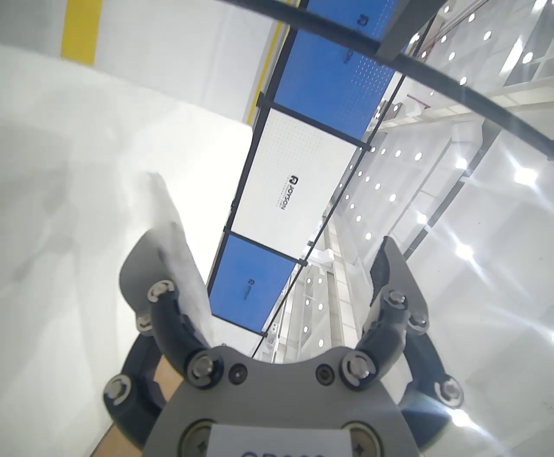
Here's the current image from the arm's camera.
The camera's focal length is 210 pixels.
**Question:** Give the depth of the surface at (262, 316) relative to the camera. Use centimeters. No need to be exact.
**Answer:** 313 centimeters

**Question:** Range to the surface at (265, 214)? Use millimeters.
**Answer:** 2475 millimeters

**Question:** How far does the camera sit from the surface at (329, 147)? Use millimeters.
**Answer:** 2094 millimeters

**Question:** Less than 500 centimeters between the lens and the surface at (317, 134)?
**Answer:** Yes

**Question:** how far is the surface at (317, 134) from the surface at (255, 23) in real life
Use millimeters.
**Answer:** 1027 millimeters

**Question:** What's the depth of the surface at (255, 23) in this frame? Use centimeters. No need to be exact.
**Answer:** 128 centimeters

